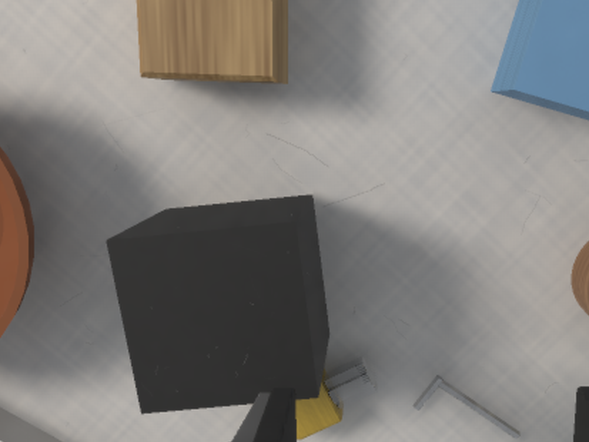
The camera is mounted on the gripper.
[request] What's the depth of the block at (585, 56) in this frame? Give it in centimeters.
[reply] Approximately 16.8 centimeters
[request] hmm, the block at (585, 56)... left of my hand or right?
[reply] Right
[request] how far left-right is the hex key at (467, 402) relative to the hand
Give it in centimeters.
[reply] Right by 1.8 centimeters
